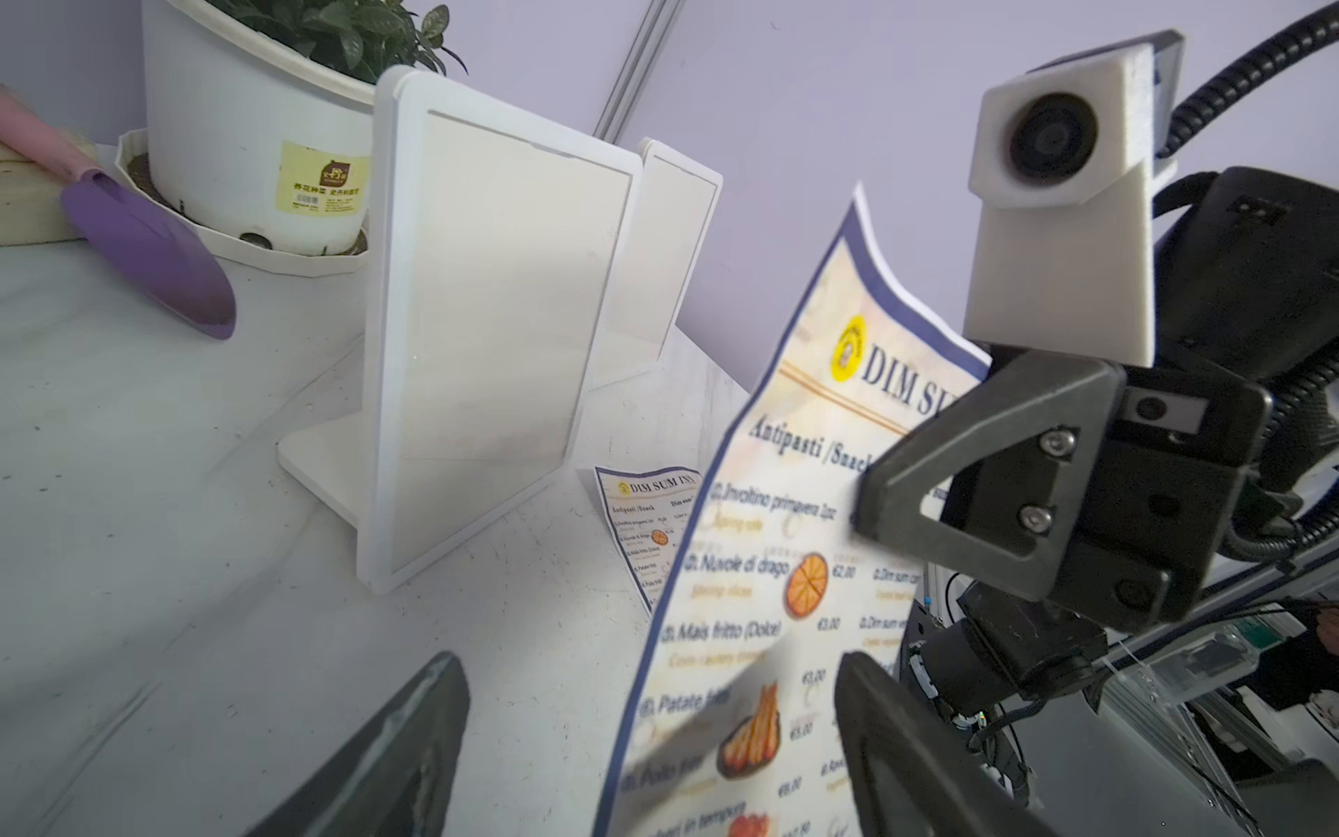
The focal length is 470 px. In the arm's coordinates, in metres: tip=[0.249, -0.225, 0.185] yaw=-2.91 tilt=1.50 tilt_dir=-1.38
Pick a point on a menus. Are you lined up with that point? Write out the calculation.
Menus: at (648, 501)
Spot straight below the gripper: (659, 678)
Error right in the picture ~ 0.084 m (measured in the arm's xy plane; from this camera angle, the point appears left of the landing spot)
Error up in the picture ~ 0.256 m
Picture right, in the arm's axes = (cos(yaw), sin(yaw)) = (cos(-2.91), sin(-2.91)) = (-0.973, -0.230)
Picture up, in the arm's axes = (-sin(yaw), cos(yaw)) = (0.230, -0.973)
Move = error right * picture right + error up * picture up = 0.084 * (-0.973, -0.230) + 0.256 * (0.230, -0.973) = (-0.023, -0.268) m
Target = tip + move = (0.249, -0.225) + (-0.023, -0.268) = (0.226, -0.493) m
Distance to move = sqrt((-0.023)**2 + (-0.268)**2) = 0.269 m
Lined up (within 0.02 m)? 0.269 >= 0.02, so no
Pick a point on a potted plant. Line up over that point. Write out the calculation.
Potted plant: at (262, 74)
Spot straight below the gripper: (659, 678)
Error right in the picture ~ -0.262 m
Error up in the picture ~ 0.290 m
Picture right, in the arm's axes = (cos(yaw), sin(yaw)) = (cos(-2.91), sin(-2.91)) = (-0.973, -0.230)
Picture up, in the arm's axes = (-sin(yaw), cos(yaw)) = (0.230, -0.973)
Move = error right * picture right + error up * picture up = -0.262 * (-0.973, -0.230) + 0.290 * (0.230, -0.973) = (0.322, -0.222) m
Target = tip + move = (0.249, -0.225) + (0.322, -0.222) = (0.571, -0.447) m
Distance to move = sqrt(0.322**2 + (-0.222)**2) = 0.391 m
Lined up before moving (within 0.02 m)? 0.391 >= 0.02, so no
